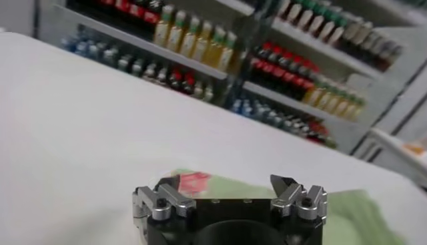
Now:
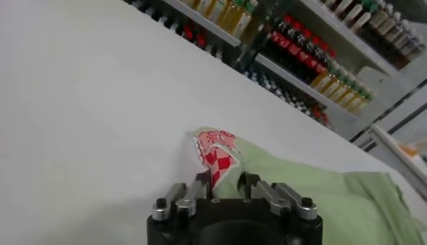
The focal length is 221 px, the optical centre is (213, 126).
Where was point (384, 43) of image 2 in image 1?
[362, 51]
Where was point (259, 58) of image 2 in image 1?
[247, 86]
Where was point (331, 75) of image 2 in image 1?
[320, 89]
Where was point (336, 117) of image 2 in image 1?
[335, 127]
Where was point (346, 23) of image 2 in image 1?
[322, 40]
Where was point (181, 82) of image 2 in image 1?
[165, 133]
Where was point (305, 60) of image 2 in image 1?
[292, 80]
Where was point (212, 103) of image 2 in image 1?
[197, 147]
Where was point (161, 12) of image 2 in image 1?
[150, 59]
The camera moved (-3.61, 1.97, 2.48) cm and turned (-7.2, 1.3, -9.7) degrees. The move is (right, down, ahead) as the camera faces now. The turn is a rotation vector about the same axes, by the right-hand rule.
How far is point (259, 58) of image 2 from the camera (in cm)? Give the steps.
Same point in image 1: (247, 86)
Lens distortion: small
Corrected for the turn = (247, 86) rotated by (7.2, -1.3, 9.7) degrees = (252, 63)
Shift in x = 252 - 259 = -7 px, too small to triangulate
Depth ≈ 121.0 cm
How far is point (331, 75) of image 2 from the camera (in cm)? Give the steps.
Same point in image 1: (320, 89)
Lens distortion: small
Corrected for the turn = (320, 89) rotated by (7.2, -1.3, 9.7) degrees = (323, 79)
Shift in x = 323 - 331 = -8 px, too small to triangulate
Depth ≈ 132.3 cm
